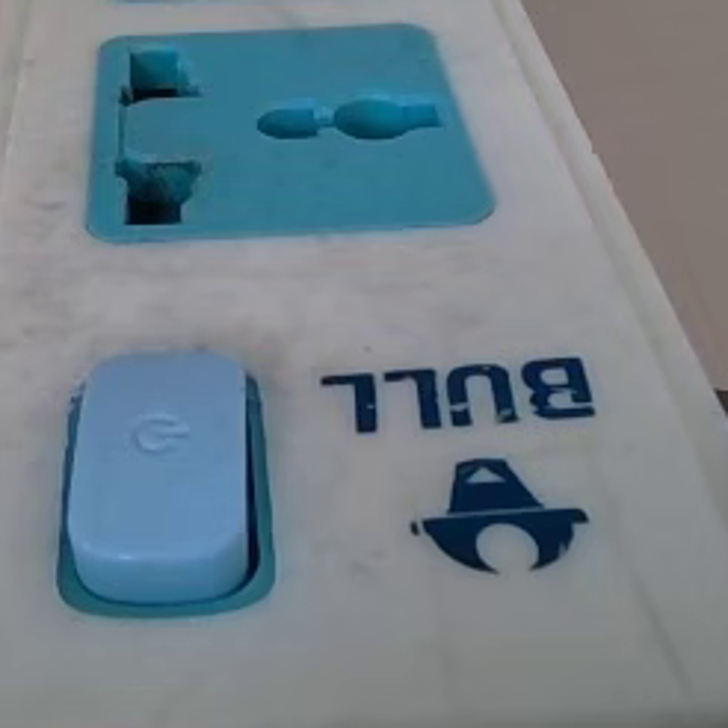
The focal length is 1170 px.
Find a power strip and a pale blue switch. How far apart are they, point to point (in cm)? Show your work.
Power strip: pixel (335, 554), depth ≈ 7.0 cm
Pale blue switch: pixel (158, 460), depth ≈ 7.1 cm
Offset in the image plane ≈ 1.2 cm
Depth offset = 7.1 - 7.0 = 0.1 cm
Distance = √(offset in the image plane² + depth offset²) = √(1.2² + 0.1²) = 1.2 cm
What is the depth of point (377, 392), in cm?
7.9
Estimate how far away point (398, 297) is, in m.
0.086
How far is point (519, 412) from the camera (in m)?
0.077
